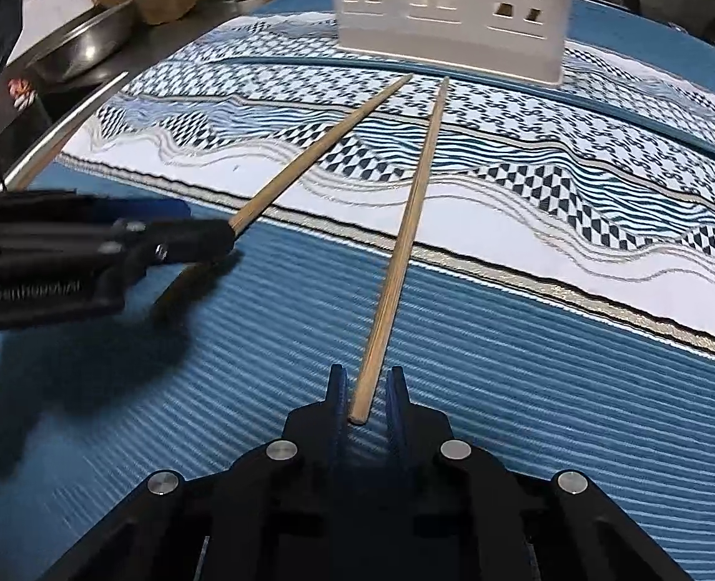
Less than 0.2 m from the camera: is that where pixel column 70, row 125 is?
no
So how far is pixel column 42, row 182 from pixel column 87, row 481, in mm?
299 mm
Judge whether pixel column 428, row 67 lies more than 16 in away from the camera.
no
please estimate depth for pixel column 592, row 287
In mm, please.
143 mm
